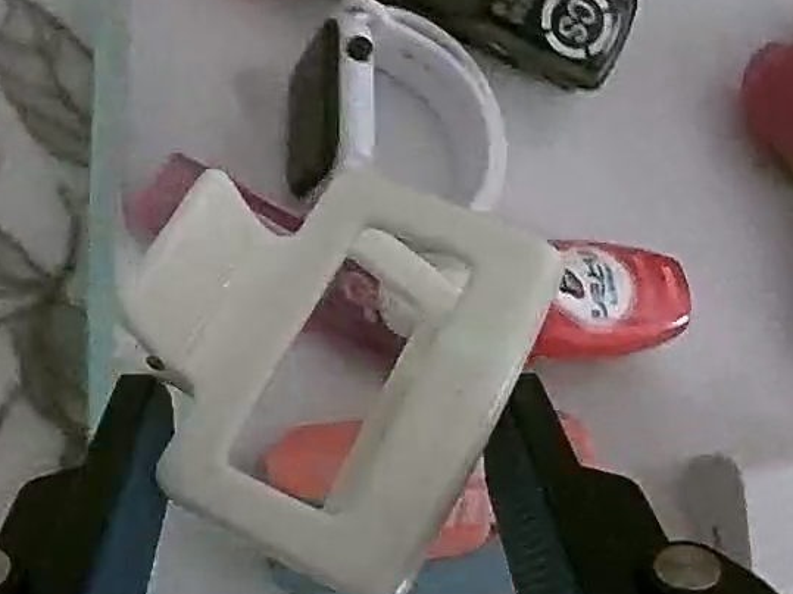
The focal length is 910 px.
Tapping the white slotted bracket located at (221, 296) on its left edge sends it which way, toward the centre or away from the centre of the image?

Toward the centre.

Poking the white slotted bracket so it moves toward the image's vertical centre line: left or right side?

Left.

